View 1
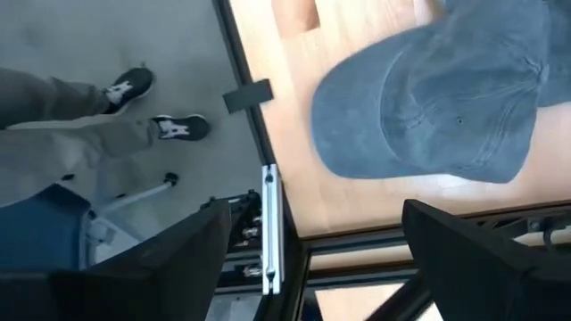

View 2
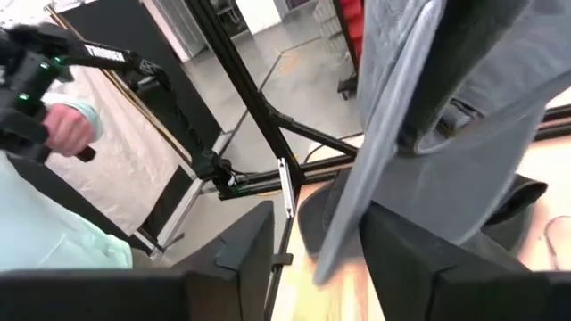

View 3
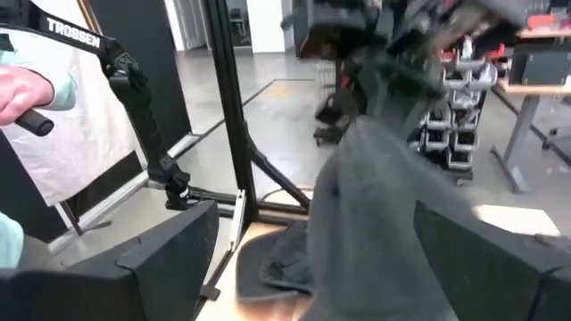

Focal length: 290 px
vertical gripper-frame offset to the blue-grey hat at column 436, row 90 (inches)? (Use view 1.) 0.9 inches up.
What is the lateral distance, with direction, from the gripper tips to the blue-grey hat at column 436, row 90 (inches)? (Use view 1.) 5.4 inches to the right.
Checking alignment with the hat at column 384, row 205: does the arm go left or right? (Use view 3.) Right.
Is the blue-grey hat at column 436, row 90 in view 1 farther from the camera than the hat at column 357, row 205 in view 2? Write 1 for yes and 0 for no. 1
